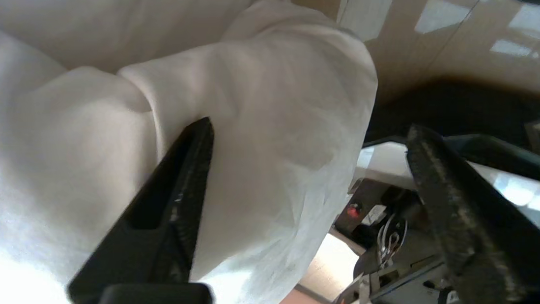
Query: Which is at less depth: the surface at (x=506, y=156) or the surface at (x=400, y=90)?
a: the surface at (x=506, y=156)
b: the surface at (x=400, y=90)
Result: a
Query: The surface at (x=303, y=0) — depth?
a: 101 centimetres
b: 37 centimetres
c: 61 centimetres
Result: c
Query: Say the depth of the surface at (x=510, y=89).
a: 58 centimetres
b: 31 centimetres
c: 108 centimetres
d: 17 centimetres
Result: a
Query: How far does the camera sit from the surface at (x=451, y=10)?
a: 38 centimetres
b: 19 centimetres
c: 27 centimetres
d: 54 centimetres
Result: d
